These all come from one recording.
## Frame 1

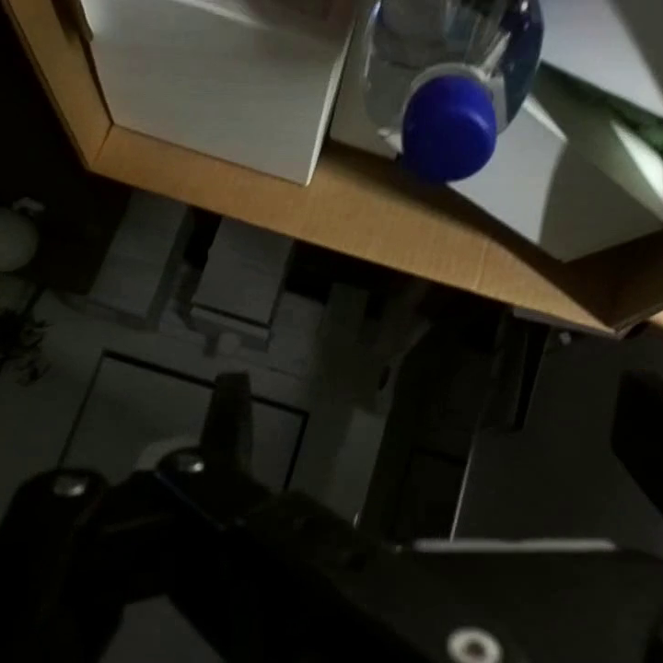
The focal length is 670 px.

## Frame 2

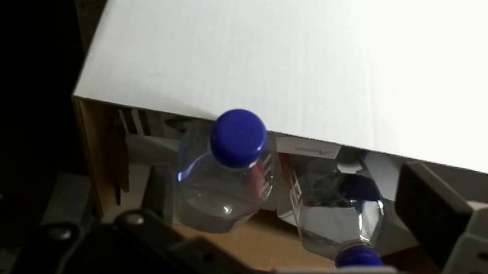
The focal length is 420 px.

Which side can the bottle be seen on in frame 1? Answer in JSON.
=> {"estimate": "right"}
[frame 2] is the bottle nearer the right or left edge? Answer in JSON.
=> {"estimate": "right"}
